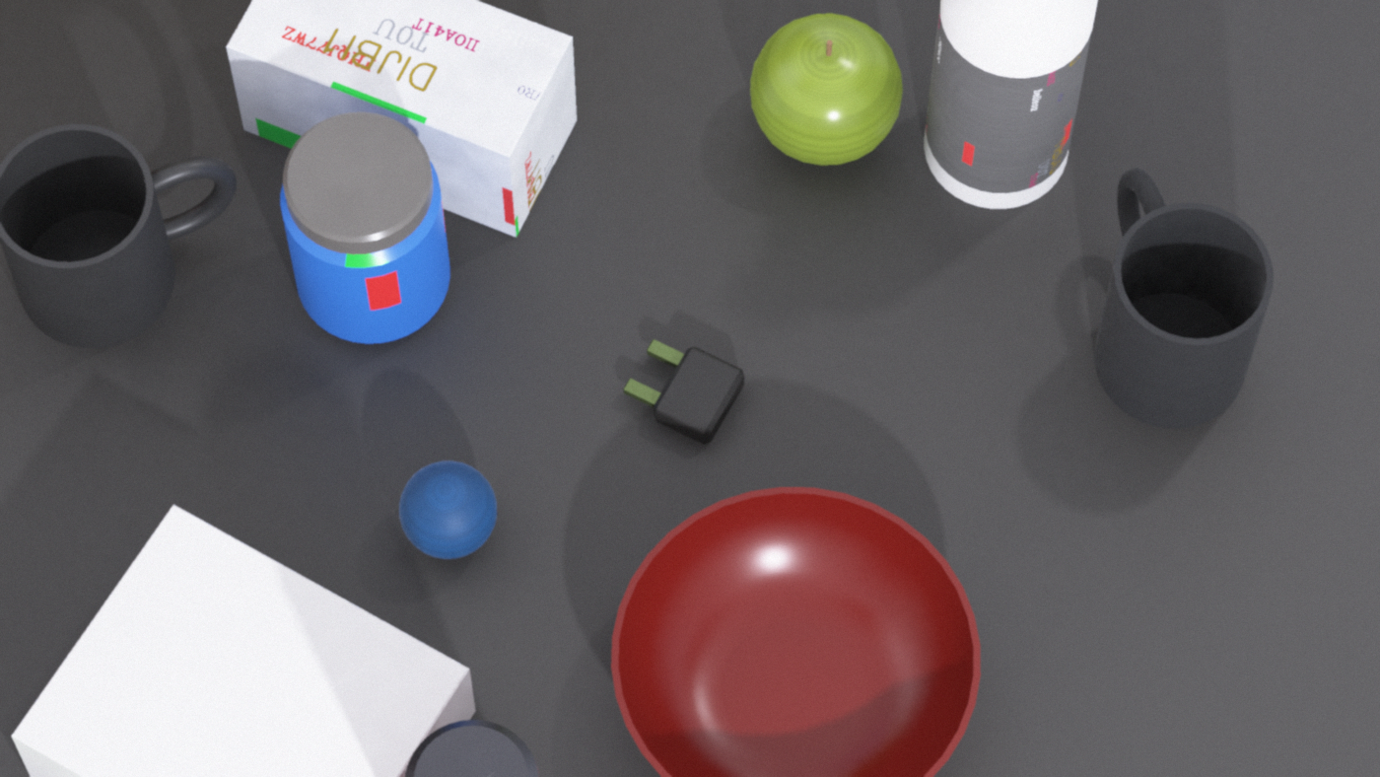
- Say the depth of the spot at (x=120, y=621).
- 5 ft, roughly.
- What is the direct line distance between the box at (x=422, y=79) and the bowl at (x=795, y=643)?
- Roughly 1 ft in a straight line.
